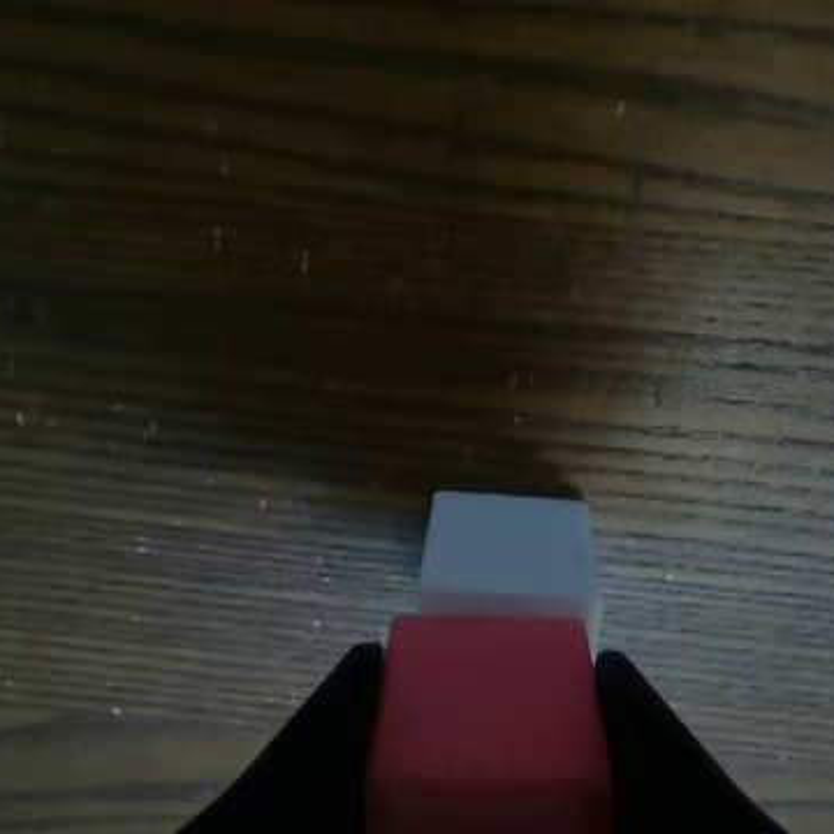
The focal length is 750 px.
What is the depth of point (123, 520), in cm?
13.2
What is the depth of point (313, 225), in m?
0.109
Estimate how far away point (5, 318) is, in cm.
11.7
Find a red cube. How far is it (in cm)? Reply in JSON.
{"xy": [487, 763], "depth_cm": 7.7}
